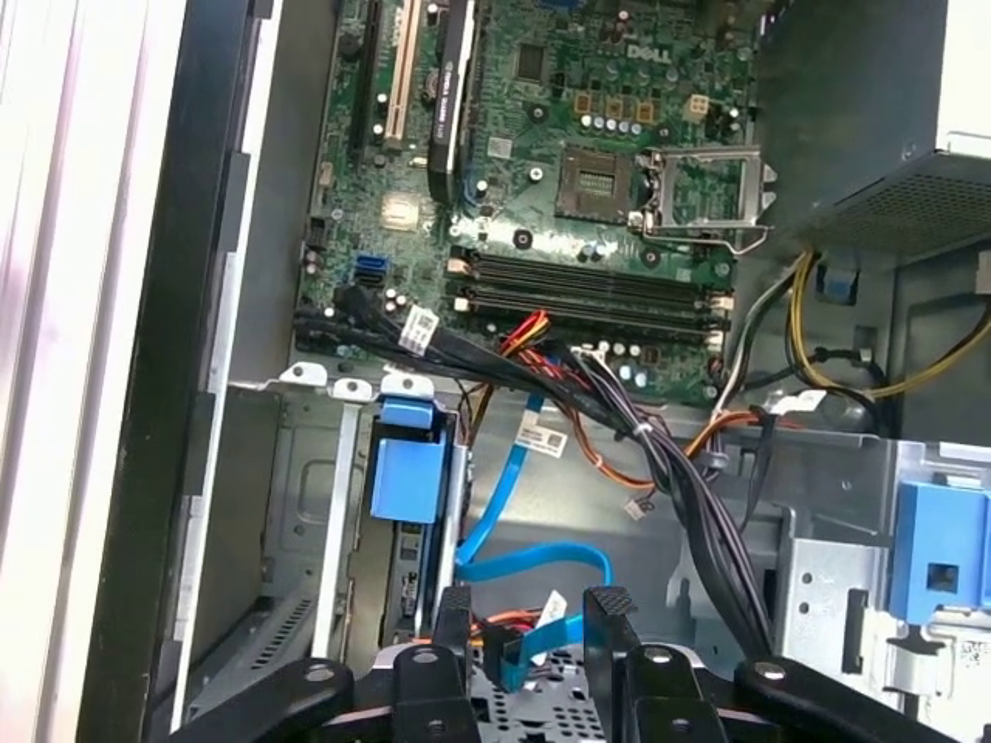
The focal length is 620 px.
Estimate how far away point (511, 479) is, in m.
0.30
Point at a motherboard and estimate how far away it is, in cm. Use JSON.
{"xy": [528, 155], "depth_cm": 35.3}
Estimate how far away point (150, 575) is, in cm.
18.0
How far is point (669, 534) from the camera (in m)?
0.36
